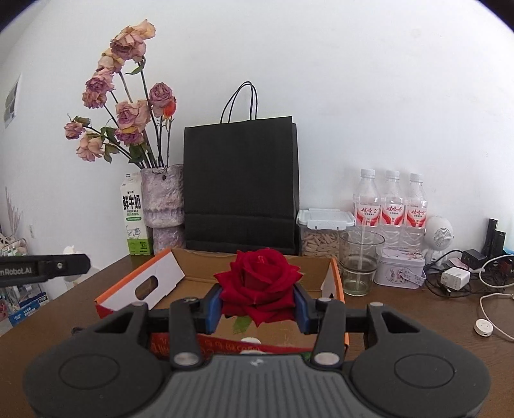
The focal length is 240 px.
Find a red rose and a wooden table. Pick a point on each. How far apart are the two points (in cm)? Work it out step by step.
Red rose: at (258, 283), depth ≈ 12.1 cm
Wooden table: at (428, 311), depth ≈ 32.7 cm
Offset in the image plane ≈ 32.1 cm
Depth offset = 32.7 - 12.1 = 20.6 cm
Straight-line distance = √(offset in the image plane² + depth offset²) = √(32.1² + 20.6²) = 38.1 cm
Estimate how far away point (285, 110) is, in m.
0.51
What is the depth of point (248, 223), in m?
0.50
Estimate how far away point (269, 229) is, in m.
0.48
